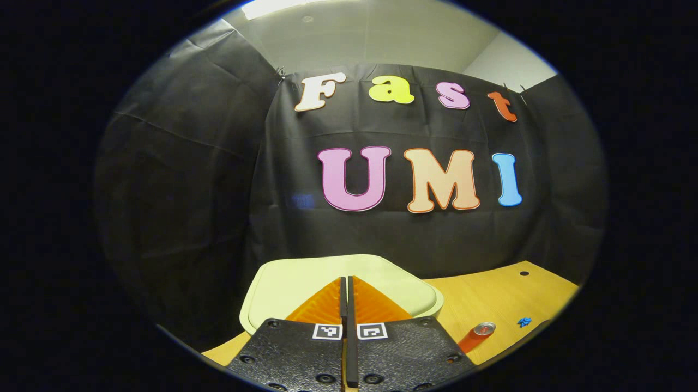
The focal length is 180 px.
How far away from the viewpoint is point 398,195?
637 millimetres

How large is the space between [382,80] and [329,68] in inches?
13.68

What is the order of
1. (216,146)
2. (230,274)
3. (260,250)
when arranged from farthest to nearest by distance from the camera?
(260,250), (230,274), (216,146)

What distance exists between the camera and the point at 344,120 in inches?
26.81

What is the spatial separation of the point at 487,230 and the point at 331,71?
1.221 m

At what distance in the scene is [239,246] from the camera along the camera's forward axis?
0.596 m

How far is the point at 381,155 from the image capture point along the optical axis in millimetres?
642

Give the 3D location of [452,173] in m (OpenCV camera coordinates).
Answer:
(0.425, -0.114, 0.610)

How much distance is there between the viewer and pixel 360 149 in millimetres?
661

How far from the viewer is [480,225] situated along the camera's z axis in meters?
0.570

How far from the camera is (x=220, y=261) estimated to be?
18.44 inches

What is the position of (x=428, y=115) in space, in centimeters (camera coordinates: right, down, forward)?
(36.5, -42.7, 64.4)

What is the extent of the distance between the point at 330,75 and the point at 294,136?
47.4 cm

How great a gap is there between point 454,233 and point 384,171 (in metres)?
0.411

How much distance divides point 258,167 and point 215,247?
43.9 centimetres

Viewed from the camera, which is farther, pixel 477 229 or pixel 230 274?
pixel 477 229

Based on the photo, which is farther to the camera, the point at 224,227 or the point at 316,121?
the point at 316,121

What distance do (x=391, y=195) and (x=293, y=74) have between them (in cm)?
101.3

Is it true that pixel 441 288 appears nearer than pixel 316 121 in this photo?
Yes

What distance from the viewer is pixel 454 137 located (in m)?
0.617

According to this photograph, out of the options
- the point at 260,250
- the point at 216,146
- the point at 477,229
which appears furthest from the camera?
the point at 260,250

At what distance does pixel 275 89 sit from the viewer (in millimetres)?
748

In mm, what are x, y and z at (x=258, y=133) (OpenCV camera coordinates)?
(-429, -348, 689)
